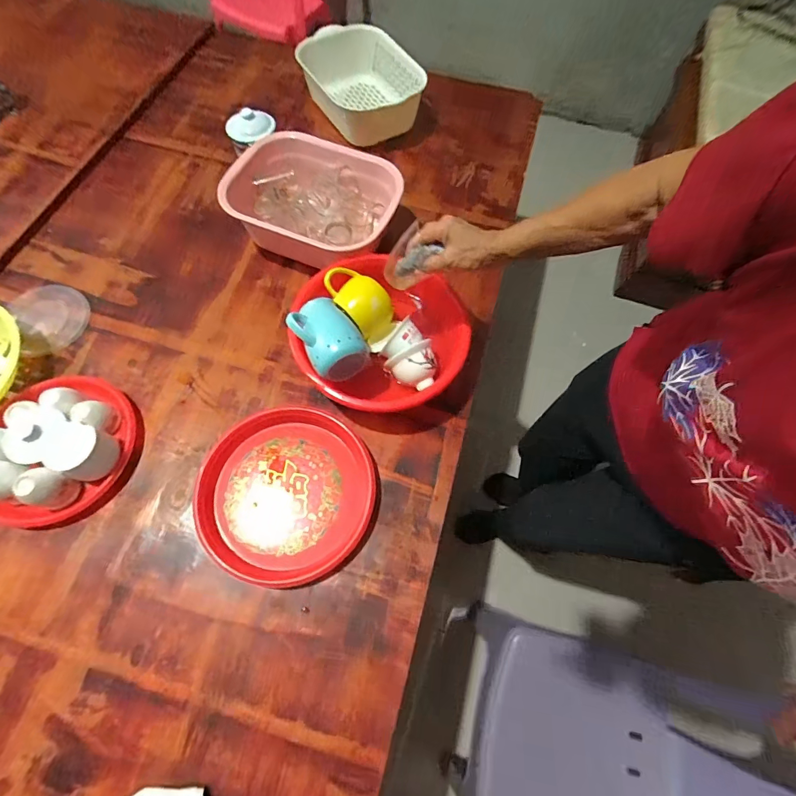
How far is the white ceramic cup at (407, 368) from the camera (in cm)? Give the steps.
Endpoints: (384, 367), (429, 340)
Actual size ≈ 8.5 cm
Size in pixels = √((429 - 384)² + (367 - 340)²) = 52 px
Focal length ≈ 410 px
Depth = focal length × actual size / size in pixels = 410 × 8.5 / 52 = 67.0 cm
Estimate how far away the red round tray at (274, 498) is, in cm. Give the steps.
Endpoints: (193, 498), (377, 498)
Actual size ≈ 27.4 cm
Size in pixels = 377 - 193 = 184 px
Depth = focal length × actual size / size in pixels = 410 × 27.4 / 184 = 61.1 cm
